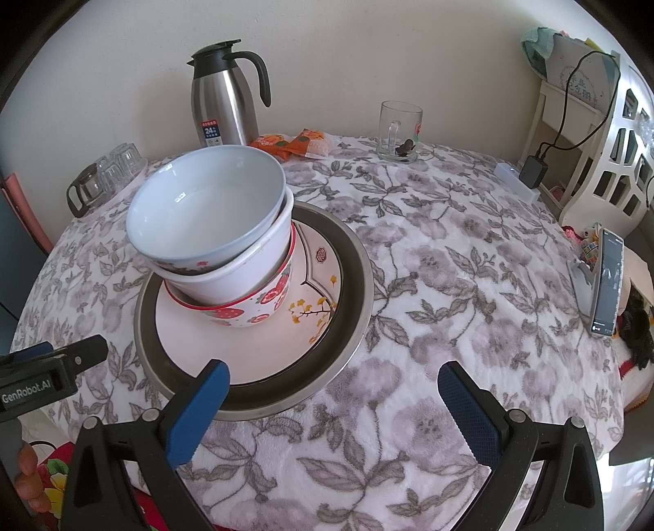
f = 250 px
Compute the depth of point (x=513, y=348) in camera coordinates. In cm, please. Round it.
Its depth is about 23 cm.
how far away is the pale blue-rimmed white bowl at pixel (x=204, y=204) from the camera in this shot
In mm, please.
About 165 mm from the camera.
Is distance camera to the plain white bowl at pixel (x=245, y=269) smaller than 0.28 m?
yes
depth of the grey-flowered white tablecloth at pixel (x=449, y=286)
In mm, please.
273 mm or so.
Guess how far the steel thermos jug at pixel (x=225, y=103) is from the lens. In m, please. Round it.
Its depth is about 0.34 m.
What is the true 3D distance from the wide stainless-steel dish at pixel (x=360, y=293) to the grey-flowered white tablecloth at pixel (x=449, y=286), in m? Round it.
Looks like 0.14 m.
